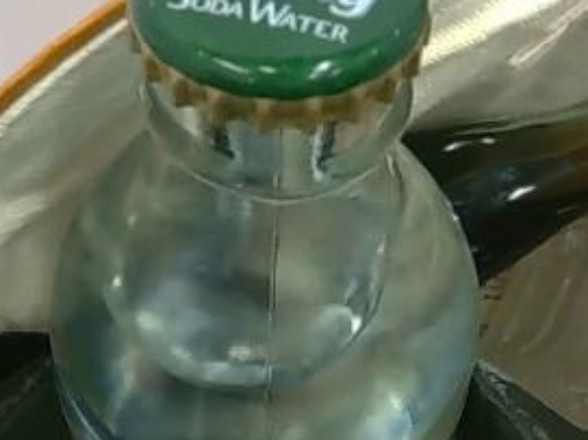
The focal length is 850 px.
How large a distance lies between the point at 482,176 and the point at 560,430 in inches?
5.09

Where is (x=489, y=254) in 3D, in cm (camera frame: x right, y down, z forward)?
(5.3, 1.0, 23.4)

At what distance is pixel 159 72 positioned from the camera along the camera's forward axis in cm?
7.9

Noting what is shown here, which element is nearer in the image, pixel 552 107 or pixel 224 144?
pixel 224 144

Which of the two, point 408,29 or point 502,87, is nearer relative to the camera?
point 408,29

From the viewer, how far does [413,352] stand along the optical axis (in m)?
0.109

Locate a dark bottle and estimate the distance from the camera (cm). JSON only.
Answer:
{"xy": [550, 163], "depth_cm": 23.3}

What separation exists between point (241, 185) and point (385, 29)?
22mm

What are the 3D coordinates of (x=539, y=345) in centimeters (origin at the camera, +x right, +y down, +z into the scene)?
(8.0, 4.1, 27.9)

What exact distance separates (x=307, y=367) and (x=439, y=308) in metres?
0.021

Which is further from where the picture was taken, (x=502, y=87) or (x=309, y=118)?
(x=502, y=87)

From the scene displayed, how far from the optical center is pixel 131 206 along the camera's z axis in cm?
10.4

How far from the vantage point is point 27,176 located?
113 mm

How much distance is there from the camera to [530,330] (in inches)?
11.05

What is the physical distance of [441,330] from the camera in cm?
11.2

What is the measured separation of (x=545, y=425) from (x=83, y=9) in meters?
0.260

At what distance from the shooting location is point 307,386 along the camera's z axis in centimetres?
10.3

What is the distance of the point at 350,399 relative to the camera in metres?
0.106
